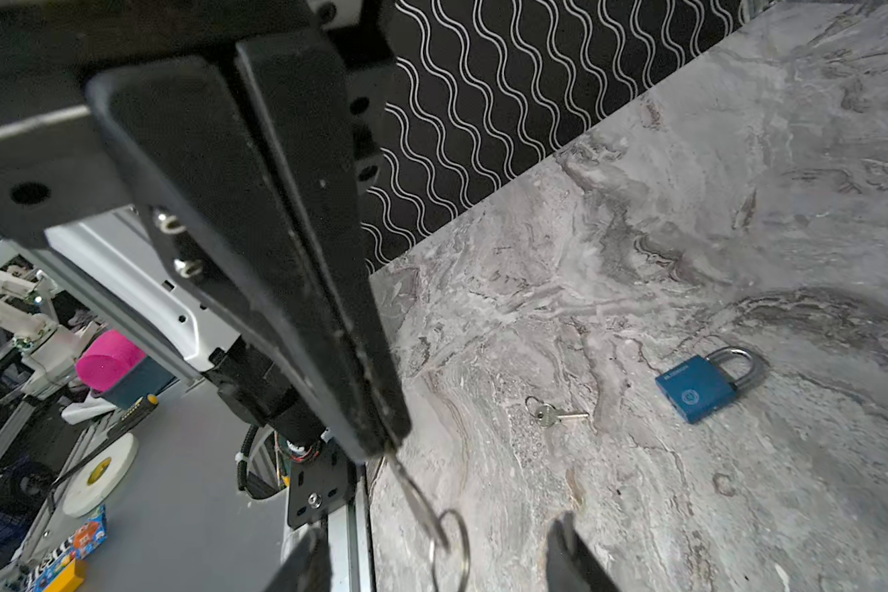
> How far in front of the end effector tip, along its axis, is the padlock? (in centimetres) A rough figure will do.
18 cm
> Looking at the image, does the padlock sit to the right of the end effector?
yes
